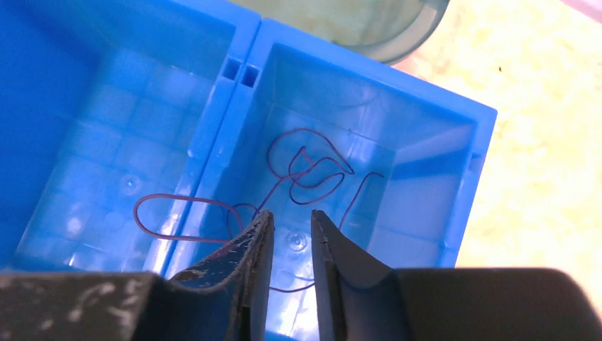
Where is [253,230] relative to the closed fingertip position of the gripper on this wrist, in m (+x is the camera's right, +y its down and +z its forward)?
(-0.013, 0.001, -0.037)

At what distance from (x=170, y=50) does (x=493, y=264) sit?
1.140 feet

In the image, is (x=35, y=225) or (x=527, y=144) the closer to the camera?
(x=35, y=225)

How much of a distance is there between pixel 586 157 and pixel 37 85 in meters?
0.496

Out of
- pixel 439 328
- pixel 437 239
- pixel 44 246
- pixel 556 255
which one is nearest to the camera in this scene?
pixel 439 328

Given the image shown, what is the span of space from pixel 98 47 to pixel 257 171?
16.7cm

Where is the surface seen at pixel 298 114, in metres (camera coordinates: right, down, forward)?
(-0.002, -0.052, 0.278)

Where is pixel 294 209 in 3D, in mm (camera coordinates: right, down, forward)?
(-6, 33, 276)

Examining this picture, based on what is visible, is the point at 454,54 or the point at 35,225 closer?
the point at 35,225

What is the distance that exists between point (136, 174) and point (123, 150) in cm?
2.4

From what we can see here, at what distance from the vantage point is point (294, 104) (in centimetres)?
25.9

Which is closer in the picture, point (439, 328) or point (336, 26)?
point (439, 328)

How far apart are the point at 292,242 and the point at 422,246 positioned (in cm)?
11.5

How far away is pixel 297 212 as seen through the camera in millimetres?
276

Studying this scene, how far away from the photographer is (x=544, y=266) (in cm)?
30.3

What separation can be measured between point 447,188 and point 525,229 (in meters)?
0.180

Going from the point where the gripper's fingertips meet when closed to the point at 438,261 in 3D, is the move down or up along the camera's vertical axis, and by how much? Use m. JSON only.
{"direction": "down", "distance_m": 0.031}

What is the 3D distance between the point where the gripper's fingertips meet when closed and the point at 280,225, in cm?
12.8

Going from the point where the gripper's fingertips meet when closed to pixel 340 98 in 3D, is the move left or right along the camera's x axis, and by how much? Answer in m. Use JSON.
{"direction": "right", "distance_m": 0.032}

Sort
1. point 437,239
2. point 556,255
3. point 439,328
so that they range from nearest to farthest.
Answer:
point 439,328 → point 437,239 → point 556,255

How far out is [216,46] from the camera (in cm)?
20.4

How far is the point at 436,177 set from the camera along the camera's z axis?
209 mm

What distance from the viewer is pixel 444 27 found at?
310 millimetres

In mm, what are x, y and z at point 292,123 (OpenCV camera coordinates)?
(-8, -44, 279)

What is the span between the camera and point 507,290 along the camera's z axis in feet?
0.107

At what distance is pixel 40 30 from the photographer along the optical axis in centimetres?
19.7

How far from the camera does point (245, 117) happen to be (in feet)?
0.556
